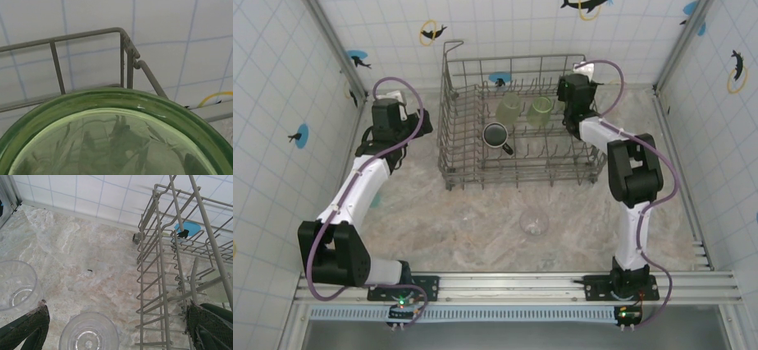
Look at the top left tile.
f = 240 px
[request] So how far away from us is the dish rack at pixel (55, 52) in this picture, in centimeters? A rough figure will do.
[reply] 23 cm.
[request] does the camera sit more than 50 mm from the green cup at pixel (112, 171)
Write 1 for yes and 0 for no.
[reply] 1
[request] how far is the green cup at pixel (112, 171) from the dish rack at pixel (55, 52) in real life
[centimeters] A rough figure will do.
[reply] 16 cm.
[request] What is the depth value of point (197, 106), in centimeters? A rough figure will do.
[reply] 39 cm.
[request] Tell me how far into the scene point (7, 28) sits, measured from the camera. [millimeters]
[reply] 230 mm.
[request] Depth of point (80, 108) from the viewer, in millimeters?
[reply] 96 mm.
